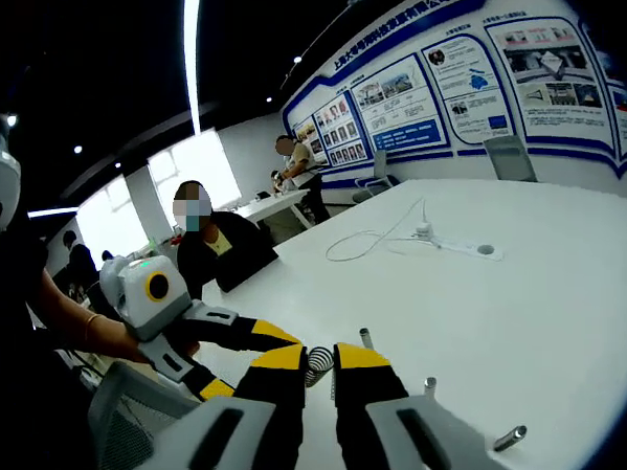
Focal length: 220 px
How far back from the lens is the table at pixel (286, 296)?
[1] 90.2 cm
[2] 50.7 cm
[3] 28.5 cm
2

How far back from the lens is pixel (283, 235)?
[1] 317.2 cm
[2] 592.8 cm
1

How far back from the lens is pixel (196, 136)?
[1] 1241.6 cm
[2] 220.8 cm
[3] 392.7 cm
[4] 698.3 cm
3

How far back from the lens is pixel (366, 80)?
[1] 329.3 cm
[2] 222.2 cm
2

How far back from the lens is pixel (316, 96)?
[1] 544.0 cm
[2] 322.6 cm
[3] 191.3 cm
2

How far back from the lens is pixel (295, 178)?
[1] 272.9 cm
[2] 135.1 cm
1

